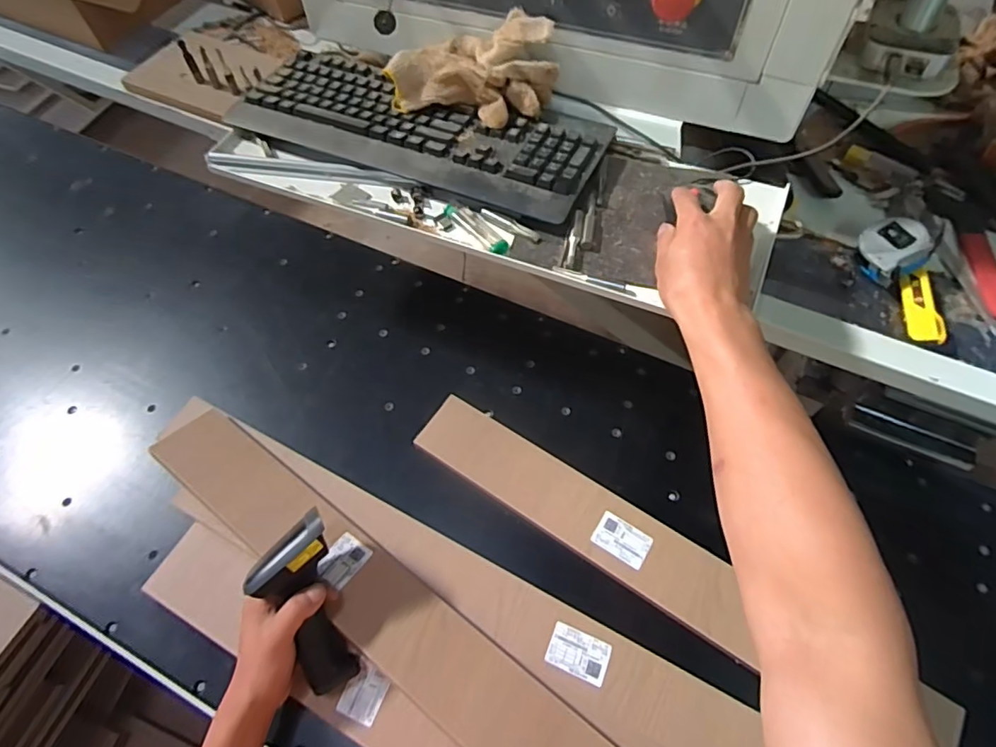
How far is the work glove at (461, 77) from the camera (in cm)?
61.6
